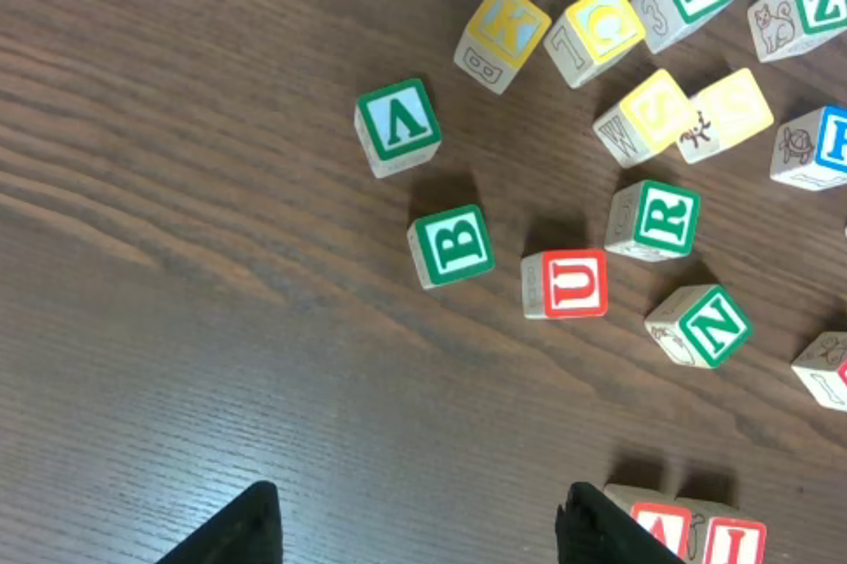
> If an outpainting tool extended the scene outward past the block seen at <825, 142>, away from the wooden cube seen at <647, 121>, which border would grow, right or left?
1) right 2) left
1
> Seen through the back of a slide of this image, which side holds the wooden cube seen at <647, 121>, left or right?
1) left 2) right
1
